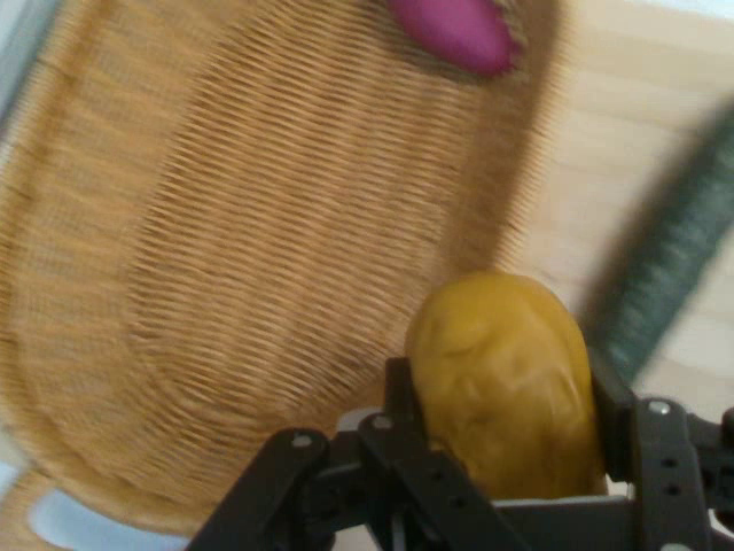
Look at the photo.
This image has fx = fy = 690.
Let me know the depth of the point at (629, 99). 0.367 m.
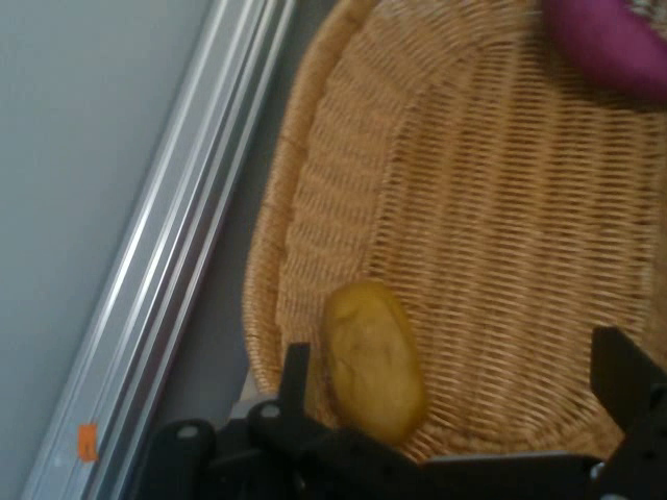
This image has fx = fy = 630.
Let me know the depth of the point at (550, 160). 0.391 m.
